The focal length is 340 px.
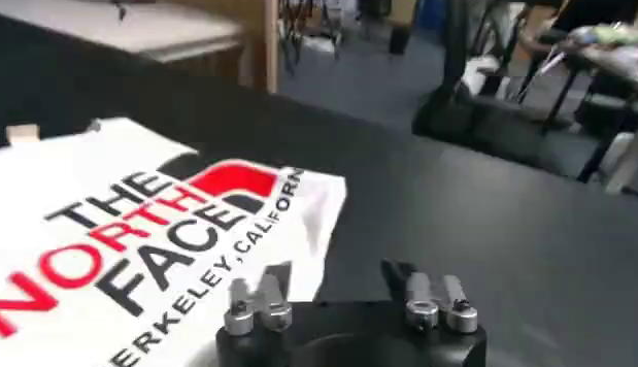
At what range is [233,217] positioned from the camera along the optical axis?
0.259 metres

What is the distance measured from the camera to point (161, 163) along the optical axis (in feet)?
1.068

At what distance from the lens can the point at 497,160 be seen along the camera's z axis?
452 mm

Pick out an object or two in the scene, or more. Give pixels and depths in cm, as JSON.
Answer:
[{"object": "T-shirt", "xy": [145, 231], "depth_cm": 23.6}]

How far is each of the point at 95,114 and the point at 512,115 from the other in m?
1.331

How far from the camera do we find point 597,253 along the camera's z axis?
30.8cm

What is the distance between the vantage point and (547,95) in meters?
3.538

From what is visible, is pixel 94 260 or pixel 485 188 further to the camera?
pixel 485 188

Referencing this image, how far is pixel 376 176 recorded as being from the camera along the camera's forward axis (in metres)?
0.383

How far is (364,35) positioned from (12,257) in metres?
6.026

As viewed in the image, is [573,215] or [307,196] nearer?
[307,196]

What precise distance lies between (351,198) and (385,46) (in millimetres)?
5324

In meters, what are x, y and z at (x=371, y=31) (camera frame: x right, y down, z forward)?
(0.903, -2.607, 5.769)

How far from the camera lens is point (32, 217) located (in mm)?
235

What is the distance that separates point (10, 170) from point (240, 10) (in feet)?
4.338

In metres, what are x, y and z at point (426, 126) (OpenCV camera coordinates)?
(0.467, -0.249, 1.460)

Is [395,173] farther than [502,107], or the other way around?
[502,107]

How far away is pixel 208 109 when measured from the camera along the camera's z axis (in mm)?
491
